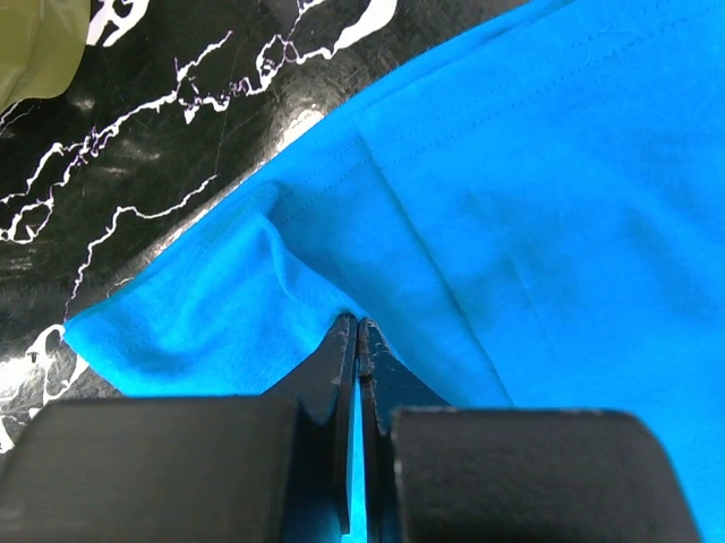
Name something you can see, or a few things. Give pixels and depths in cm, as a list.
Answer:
- cloth (543,205): 14.5 cm

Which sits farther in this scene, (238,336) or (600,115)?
(238,336)

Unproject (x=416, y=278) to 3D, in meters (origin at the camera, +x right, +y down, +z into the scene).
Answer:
(0.018, 0.001, 0.157)

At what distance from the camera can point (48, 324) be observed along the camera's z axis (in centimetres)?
18.3

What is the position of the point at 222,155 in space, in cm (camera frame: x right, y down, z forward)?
(-5.1, -4.3, 15.9)

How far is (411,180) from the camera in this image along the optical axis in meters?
0.148

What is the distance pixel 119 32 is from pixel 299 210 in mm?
90

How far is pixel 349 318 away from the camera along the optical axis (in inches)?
5.72

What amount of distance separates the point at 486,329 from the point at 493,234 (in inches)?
1.33

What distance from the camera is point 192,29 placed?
5.95 inches

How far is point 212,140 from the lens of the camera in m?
0.158

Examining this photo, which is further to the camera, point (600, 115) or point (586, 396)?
point (586, 396)

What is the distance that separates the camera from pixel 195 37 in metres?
0.152

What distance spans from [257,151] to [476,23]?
8.4cm

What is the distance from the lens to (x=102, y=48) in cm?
15.7

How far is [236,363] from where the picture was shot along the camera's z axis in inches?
6.36

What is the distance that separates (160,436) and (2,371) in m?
0.216
